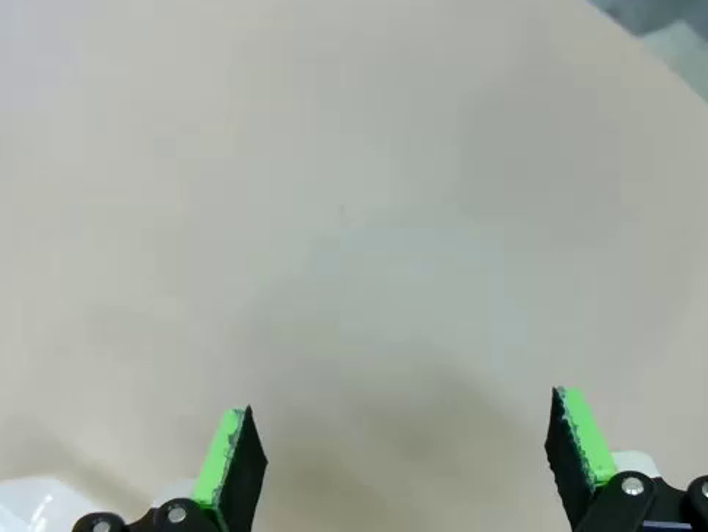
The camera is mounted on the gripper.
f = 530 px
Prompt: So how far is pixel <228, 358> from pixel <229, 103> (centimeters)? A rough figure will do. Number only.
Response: 13

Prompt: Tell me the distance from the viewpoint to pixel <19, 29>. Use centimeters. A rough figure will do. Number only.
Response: 25

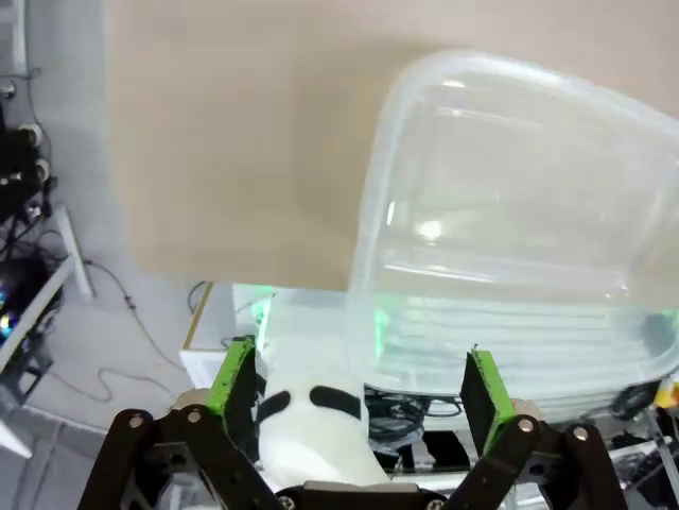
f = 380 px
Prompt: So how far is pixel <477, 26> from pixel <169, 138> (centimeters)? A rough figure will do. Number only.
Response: 23

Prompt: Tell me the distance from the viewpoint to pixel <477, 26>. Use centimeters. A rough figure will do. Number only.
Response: 20

